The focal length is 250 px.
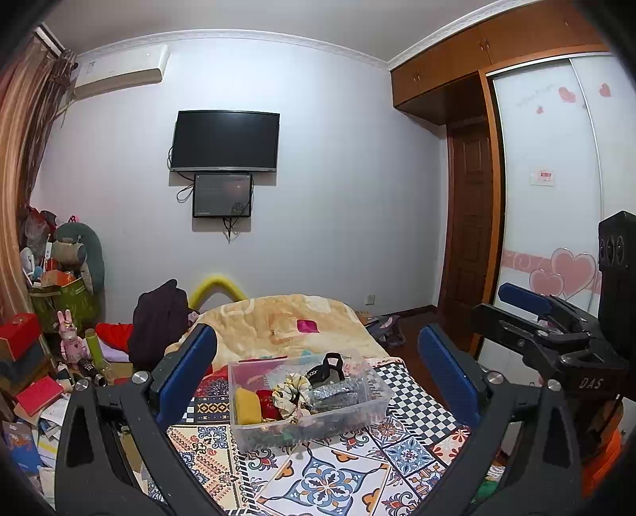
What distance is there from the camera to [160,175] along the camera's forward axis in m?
1.34

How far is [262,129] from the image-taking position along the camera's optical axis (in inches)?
58.07

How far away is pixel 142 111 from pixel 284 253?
61.27 inches

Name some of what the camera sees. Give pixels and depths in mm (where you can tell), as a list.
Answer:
- black band (328, 367)
- clear plastic bin (374, 409)
- wardrobe (557, 199)
- beige blanket (278, 322): 932 mm
- floral scrunchie (292, 391): 354 mm
- patterned mat (318, 480)

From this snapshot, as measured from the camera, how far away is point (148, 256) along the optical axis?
1.39 metres

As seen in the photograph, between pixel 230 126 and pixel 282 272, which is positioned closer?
pixel 230 126

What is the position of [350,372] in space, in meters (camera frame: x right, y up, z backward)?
(0.068, -0.246, -0.475)

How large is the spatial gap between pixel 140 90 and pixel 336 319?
2047 mm

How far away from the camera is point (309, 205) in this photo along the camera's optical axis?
176.7cm

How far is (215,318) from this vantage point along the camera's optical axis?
91.3 centimetres

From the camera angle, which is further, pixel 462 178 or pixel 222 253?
pixel 462 178

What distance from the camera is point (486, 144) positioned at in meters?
1.65

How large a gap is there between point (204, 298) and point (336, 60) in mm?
2211

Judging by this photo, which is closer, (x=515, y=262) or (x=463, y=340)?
(x=515, y=262)

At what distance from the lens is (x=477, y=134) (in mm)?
1725

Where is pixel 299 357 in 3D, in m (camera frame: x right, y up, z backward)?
(-0.037, -0.196, -0.443)

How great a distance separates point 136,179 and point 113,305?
3.075ft

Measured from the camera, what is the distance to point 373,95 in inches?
70.89
